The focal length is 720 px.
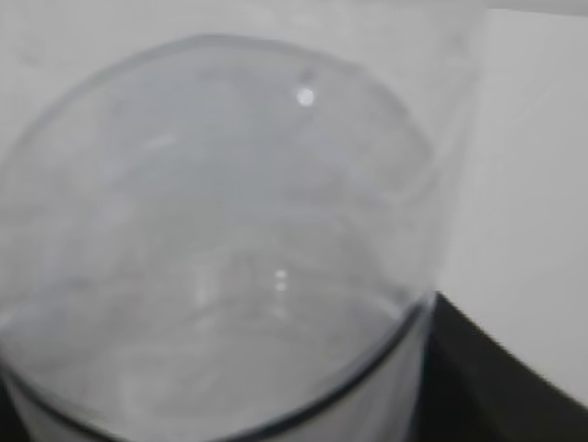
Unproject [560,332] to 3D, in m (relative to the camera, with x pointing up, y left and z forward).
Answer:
(-0.037, -0.089, 0.259)

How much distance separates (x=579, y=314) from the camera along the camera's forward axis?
0.265m

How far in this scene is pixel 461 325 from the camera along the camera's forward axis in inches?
3.98

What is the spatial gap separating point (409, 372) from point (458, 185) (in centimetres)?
21.7

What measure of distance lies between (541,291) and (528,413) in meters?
0.201

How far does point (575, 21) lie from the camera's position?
41.5 cm

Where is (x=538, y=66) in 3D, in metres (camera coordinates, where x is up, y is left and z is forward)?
(0.080, -0.126, 0.381)

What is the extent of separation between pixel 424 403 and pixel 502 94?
288mm

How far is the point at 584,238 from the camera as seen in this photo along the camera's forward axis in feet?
0.957

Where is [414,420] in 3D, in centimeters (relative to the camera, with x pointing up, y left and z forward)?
(-2.7, -1.6, 10.5)

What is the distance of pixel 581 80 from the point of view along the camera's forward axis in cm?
37.2

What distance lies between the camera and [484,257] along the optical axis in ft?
0.929

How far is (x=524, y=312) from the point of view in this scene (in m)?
0.265

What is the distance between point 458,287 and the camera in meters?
0.273

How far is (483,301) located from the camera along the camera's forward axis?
0.268 meters
